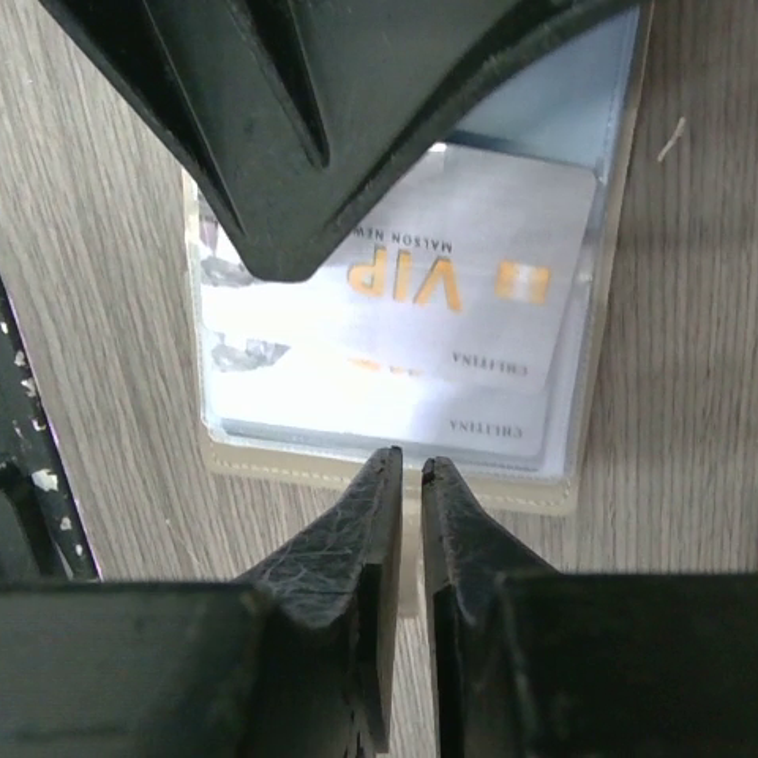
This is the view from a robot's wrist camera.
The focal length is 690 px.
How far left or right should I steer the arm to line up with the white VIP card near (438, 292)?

7 millimeters right

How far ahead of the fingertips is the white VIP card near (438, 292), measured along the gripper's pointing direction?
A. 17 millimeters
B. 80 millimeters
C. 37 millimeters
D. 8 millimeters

C

